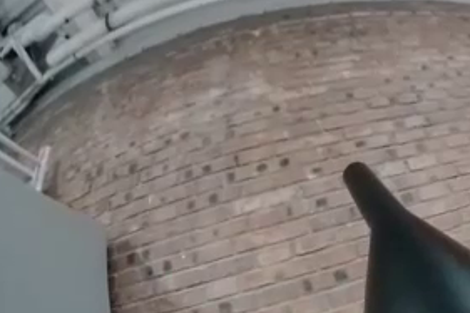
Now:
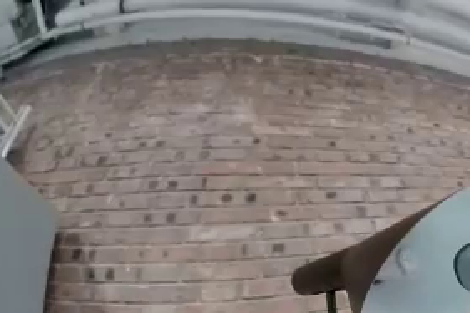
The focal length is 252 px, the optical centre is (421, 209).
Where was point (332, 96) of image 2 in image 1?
[338, 50]
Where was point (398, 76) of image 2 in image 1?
[401, 16]
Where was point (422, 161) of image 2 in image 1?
[442, 95]
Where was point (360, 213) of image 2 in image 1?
[391, 156]
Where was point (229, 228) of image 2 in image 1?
[271, 194]
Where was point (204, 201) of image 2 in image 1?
[241, 176]
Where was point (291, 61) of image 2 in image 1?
[290, 26]
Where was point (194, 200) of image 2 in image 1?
[231, 177]
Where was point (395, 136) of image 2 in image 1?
[411, 75]
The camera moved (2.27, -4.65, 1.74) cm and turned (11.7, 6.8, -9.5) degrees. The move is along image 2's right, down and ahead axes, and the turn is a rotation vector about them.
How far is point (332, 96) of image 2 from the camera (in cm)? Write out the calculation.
Same point in image 1: (338, 50)
Lens distortion: too large to triangulate
Depth ≈ 110.5 cm
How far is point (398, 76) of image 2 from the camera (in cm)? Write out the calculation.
Same point in image 1: (401, 16)
Lens distortion: too large to triangulate
Depth ≈ 139.7 cm
